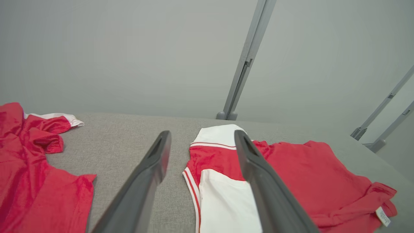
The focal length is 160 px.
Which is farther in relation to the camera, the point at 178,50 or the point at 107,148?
the point at 178,50

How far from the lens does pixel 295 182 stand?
0.310 m

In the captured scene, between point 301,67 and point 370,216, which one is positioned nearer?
point 370,216

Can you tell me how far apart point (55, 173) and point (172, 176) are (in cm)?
17.1

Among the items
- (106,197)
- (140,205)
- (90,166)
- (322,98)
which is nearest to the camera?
(140,205)

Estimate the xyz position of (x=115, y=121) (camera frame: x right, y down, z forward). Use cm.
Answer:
(-22.2, 2.0, 38.9)

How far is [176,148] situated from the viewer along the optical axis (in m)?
0.336

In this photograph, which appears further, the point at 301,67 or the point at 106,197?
the point at 301,67

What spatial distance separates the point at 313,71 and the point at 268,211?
0.888 meters

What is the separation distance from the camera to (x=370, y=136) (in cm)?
111.6

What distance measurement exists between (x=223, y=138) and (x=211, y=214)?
0.188 metres

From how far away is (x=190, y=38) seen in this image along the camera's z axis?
1.851 ft

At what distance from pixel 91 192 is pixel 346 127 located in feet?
4.598

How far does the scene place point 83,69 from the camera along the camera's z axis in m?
0.544

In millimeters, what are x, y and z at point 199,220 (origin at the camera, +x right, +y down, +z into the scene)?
(-9, 151, 223)

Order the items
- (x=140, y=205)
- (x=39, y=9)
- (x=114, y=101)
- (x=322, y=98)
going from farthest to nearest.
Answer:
(x=322, y=98) > (x=114, y=101) > (x=39, y=9) > (x=140, y=205)

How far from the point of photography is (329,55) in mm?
723

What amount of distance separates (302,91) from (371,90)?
50.1cm

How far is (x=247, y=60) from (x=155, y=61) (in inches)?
14.58

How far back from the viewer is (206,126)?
43.9cm

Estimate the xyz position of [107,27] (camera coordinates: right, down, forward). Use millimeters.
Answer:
(-312, -272, 490)

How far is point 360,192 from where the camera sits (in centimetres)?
32.2

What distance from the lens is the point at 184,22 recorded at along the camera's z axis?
1.747 ft
